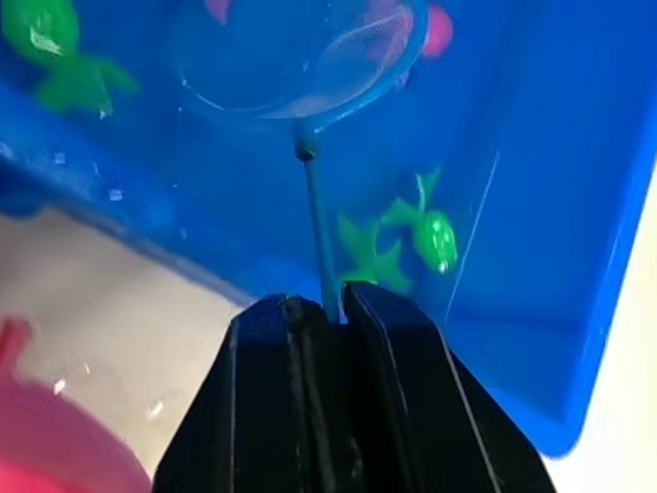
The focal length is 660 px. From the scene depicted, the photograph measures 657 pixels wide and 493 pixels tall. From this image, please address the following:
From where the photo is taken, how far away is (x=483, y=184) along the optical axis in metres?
0.246

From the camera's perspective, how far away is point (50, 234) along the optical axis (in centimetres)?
17.0

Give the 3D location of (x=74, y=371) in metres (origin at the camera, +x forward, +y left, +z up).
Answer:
(0.177, 0.070, -0.035)

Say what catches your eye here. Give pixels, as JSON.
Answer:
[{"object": "net", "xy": [301, 29]}]

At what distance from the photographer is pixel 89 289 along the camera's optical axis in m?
0.178

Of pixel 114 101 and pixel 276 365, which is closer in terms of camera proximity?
pixel 276 365

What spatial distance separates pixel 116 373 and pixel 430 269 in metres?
0.111

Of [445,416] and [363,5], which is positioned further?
[363,5]

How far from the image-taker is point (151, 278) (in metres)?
0.189

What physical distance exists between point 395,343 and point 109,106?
125 millimetres

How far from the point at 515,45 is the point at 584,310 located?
12.1 cm

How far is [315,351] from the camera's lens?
7.4 centimetres

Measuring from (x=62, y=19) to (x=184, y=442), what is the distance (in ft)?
0.403

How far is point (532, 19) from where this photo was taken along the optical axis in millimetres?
269

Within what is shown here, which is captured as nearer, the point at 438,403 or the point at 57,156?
the point at 438,403

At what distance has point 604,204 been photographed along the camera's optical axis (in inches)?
8.22

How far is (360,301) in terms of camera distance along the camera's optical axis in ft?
0.271

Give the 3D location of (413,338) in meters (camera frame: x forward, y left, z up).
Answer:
(0.072, -0.009, -0.010)
